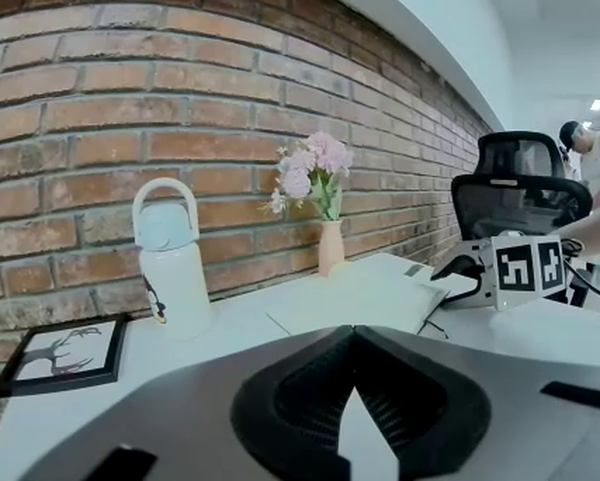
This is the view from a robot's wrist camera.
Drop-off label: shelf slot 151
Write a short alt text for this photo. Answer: A gripper's view of a white desk with a bottle, a vase of flowers and a framed picture beside a brick wall.
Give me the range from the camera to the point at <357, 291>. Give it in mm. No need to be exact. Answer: roughly 400 millimetres
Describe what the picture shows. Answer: A wide-angle view past a gripper's dark jaws shows a white desk against a brick wall, holding a framed picture, a pale bottle with a loop handle, a vase of pink flowers and a device with black-and-white markers, with a black mesh chair and a person in a dark cap beyond.
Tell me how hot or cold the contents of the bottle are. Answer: The photo can't show the temperature of whatever is in the bottle.
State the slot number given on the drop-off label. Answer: Slot 151
